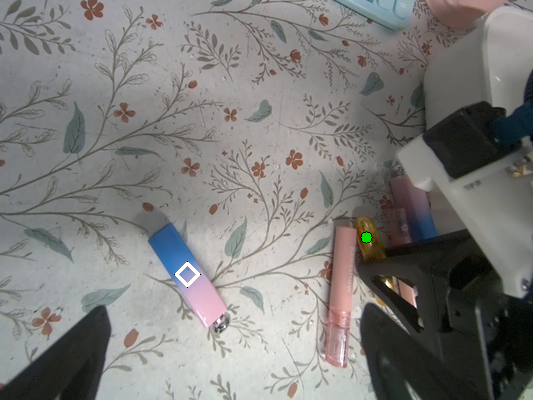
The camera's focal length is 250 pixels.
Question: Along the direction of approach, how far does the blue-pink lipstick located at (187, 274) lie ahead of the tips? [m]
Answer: 0.061 m

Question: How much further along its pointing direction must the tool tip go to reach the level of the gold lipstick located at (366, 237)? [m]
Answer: 0.110 m

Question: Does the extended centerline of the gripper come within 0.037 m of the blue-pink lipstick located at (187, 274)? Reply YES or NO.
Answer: NO

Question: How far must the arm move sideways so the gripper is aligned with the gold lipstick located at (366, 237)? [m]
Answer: 0.116 m to the right

